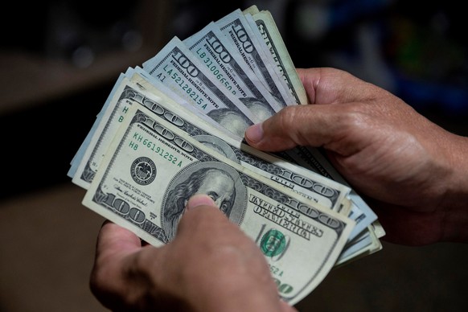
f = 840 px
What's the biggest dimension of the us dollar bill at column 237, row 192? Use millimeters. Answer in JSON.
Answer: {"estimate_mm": 143}
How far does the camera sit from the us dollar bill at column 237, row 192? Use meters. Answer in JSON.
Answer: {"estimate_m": 0.475}
